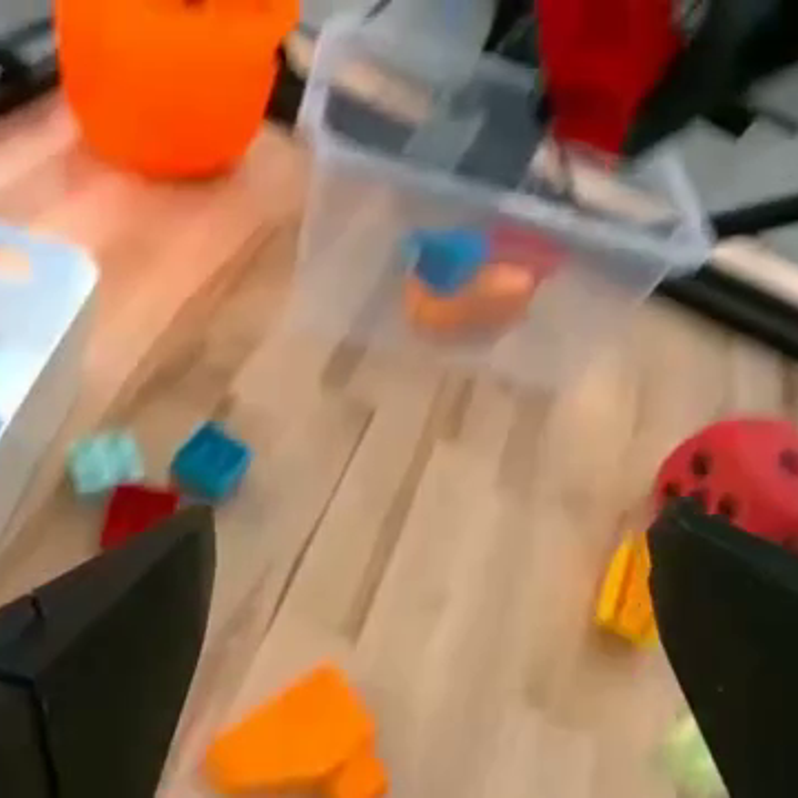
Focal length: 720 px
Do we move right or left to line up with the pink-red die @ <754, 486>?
The pink-red die @ <754, 486>? right.
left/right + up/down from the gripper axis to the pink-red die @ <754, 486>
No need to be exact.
Move 22 cm right and 13 cm down.
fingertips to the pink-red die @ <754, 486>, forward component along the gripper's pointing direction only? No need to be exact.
The pink-red die @ <754, 486> is 28 cm ahead.
